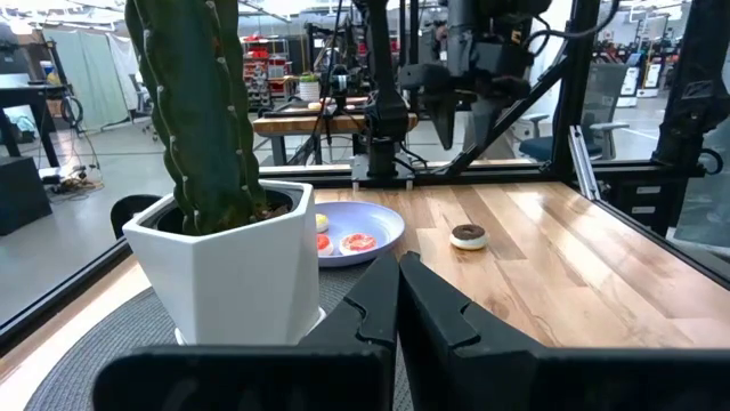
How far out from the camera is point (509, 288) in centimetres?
39.9

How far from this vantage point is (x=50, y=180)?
2944 mm

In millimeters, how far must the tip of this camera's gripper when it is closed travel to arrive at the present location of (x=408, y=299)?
26

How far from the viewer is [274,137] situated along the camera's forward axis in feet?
5.165

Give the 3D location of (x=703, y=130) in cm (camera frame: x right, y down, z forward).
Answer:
(64.8, -15.2, 70.6)

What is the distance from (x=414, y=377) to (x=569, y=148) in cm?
77.4

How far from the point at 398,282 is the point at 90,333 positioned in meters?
0.390

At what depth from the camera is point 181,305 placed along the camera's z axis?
253mm

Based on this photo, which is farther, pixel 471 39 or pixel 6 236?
pixel 6 236

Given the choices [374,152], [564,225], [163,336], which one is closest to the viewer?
[163,336]

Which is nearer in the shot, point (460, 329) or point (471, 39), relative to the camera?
point (460, 329)

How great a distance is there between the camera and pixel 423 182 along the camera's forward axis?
2.449 feet

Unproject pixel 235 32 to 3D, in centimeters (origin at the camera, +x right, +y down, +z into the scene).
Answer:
(-8.6, -11.5, 23.9)

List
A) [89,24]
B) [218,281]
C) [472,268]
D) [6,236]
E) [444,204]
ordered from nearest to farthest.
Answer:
[218,281], [472,268], [444,204], [6,236], [89,24]

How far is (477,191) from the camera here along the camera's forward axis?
0.700 metres

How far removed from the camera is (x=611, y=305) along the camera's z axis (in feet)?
1.199

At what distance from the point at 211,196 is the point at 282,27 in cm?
407.0

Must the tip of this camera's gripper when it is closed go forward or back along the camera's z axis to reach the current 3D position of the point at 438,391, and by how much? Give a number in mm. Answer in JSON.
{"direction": "back", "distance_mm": 43}

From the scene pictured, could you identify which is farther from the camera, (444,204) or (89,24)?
(89,24)

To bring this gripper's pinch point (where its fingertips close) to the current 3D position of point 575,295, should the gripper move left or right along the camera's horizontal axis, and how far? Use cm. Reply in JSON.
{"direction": "right", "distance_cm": 20.6}

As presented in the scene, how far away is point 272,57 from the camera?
373.9 centimetres

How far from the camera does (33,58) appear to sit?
2.995m

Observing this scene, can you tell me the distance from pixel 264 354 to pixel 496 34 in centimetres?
49.7

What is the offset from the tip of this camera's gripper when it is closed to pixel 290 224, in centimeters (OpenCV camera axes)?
(-6.6, -0.8, 15.6)

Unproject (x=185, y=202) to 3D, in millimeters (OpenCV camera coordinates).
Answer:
(-132, -5, 267)

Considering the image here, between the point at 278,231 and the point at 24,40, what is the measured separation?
411.9cm

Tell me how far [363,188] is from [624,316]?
19.16 inches
